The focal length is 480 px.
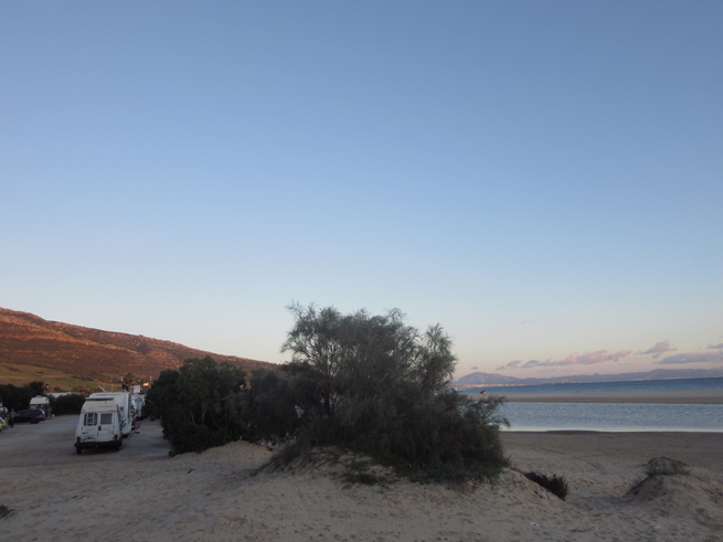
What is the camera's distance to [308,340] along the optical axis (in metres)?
13.1

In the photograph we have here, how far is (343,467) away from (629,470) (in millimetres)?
11378

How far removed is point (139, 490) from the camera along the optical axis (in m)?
11.6

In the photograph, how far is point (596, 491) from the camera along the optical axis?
12.2 metres

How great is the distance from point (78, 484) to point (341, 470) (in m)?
8.61

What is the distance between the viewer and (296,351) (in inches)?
516

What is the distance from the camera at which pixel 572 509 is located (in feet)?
31.8

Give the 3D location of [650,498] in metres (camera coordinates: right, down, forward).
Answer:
(6.01, 4.75, 9.81)

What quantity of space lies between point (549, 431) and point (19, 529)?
1194 inches

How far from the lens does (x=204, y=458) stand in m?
17.7

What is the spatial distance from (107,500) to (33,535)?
2.21m

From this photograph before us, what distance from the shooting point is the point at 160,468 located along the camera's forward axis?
1598 cm

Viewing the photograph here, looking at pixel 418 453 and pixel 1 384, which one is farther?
pixel 1 384

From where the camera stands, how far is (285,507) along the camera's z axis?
8749 millimetres

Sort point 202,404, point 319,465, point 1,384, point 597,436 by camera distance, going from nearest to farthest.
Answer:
point 319,465 < point 202,404 < point 597,436 < point 1,384

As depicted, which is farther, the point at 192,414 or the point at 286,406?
the point at 192,414

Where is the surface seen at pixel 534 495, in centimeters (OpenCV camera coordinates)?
(368, 478, 1006)

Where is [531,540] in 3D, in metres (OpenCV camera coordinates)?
(2.71, 4.32, 7.56)

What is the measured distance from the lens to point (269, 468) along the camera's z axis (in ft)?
38.4

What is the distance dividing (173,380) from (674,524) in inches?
807

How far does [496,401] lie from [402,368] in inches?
98.6

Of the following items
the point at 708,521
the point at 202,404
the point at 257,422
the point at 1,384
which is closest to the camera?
the point at 708,521
